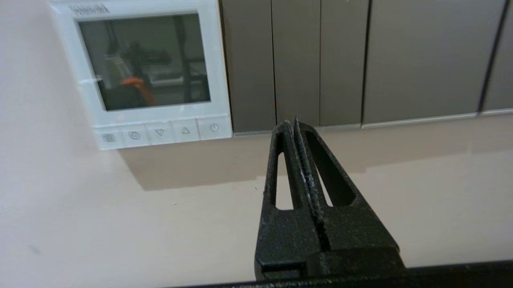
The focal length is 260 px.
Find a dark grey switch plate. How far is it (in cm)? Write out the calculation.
Pixel: (296, 60)
Edges: (274, 63), (319, 63)
Apparent size = 319 - 274 = 45 px
Physical size ≈ 2.7 cm
Distance = focal length * physical size / apparent size = 260 * 2.7 / 45 = 15.6 cm
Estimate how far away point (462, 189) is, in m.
0.219
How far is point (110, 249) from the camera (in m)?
0.207
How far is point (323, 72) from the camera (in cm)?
15.2
